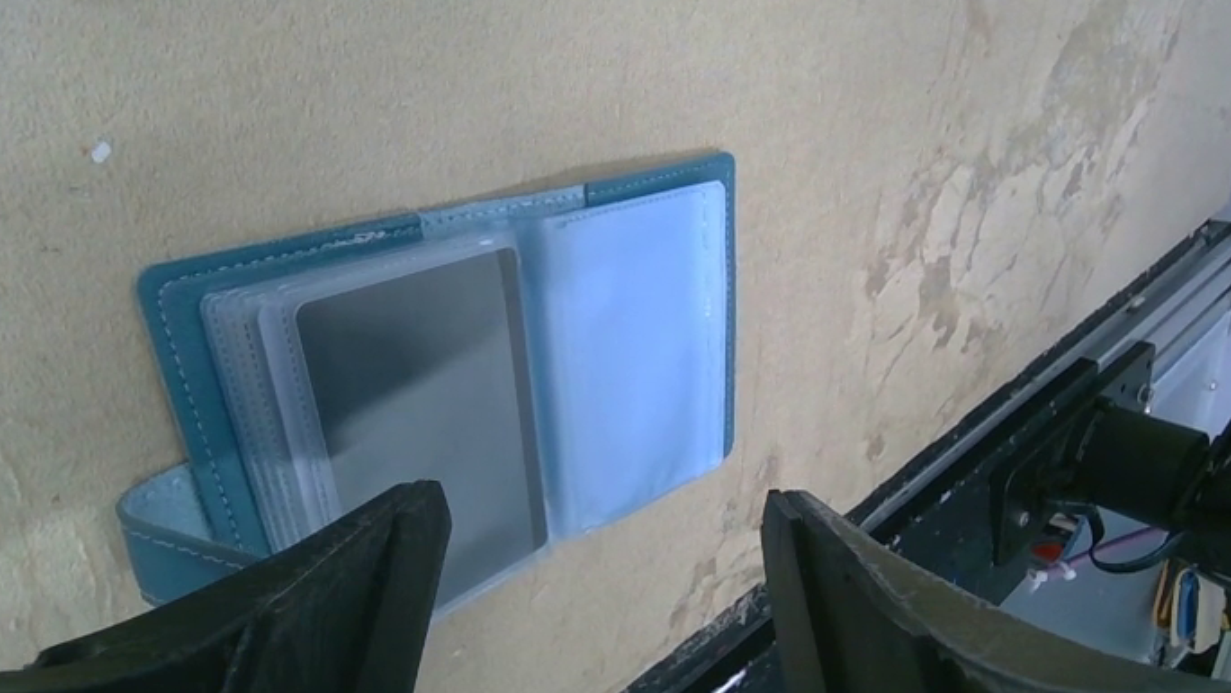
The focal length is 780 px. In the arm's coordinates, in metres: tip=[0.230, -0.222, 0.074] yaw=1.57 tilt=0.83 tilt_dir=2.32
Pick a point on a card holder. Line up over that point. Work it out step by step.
Card holder: pixel (481, 346)
Going straight down, the gripper lands at: (476, 423)
Gap right in the image ≈ 0.002 m
Gap up in the image ≈ 0.018 m
Image right, in the arm's axes = (cos(yaw), sin(yaw)) = (cos(1.57), sin(1.57)) = (0.001, 1.000)
Image up, in the arm's axes = (-sin(yaw), cos(yaw)) = (-1.000, 0.001)
Move = gap right × image right + gap up × image up = 0.002 × (0.001, 1.000) + 0.018 × (-1.000, 0.001) = (-0.018, 0.002) m
Target = tip + move = (0.230, -0.222) + (-0.018, 0.002) = (0.212, -0.220) m
Length of the move = √((-0.018)² + 0.002²) = 0.018 m
Already lined up (within 0.02 m)? 0.018 < 0.02, so yes
